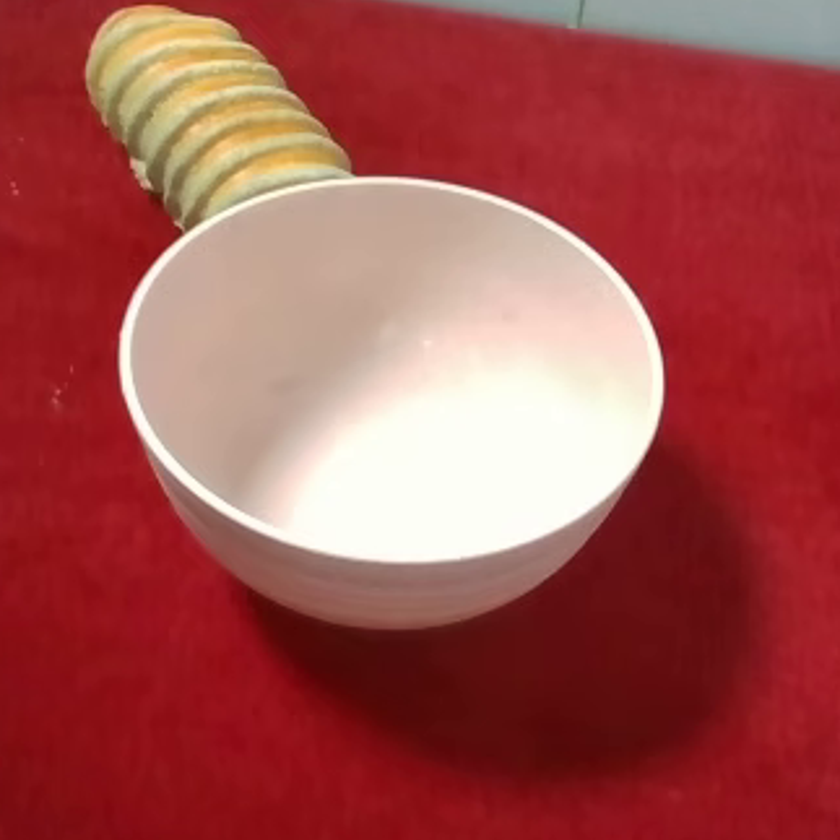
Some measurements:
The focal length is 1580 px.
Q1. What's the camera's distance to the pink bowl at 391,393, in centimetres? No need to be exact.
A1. approximately 50 cm

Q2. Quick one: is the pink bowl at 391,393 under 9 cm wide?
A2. no

